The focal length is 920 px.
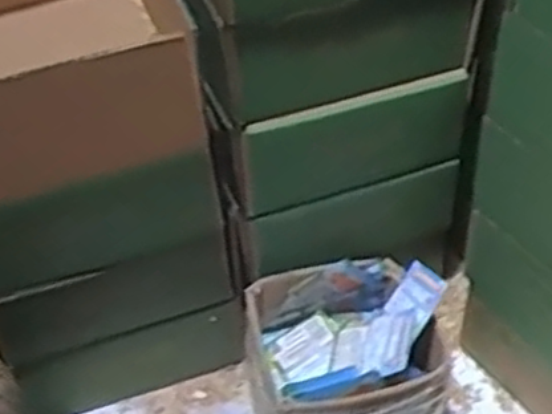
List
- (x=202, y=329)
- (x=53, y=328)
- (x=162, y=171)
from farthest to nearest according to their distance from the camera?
1. (x=202, y=329)
2. (x=53, y=328)
3. (x=162, y=171)

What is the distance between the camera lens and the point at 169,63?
1.894 feet

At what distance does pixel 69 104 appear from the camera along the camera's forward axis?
57.1 cm

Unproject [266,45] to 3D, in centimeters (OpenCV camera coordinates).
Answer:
(-0.7, -11.1, 62.7)

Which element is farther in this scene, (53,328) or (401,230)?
(401,230)

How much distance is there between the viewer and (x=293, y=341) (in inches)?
30.34

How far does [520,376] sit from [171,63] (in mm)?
399

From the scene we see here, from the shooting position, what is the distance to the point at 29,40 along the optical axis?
2.533 feet

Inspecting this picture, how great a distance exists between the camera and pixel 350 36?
64.1cm

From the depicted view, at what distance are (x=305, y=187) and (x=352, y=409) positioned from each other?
6.91 inches

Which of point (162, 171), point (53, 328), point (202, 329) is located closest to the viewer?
point (162, 171)

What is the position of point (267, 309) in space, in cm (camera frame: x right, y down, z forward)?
(-0.7, 8.5, 76.1)

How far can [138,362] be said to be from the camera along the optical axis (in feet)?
2.54

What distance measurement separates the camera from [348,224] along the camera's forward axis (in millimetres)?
771

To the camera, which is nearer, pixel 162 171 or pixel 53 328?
pixel 162 171

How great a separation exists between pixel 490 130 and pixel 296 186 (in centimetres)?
15.8

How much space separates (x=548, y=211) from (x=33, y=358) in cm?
40.7

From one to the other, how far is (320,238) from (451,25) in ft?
0.68

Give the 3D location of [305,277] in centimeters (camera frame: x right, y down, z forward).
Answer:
(2.5, 5.8, 75.1)

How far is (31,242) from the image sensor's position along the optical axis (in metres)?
0.63

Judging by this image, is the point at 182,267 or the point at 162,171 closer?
the point at 162,171

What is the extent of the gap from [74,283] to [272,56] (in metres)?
0.22

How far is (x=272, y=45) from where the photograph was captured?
629 millimetres
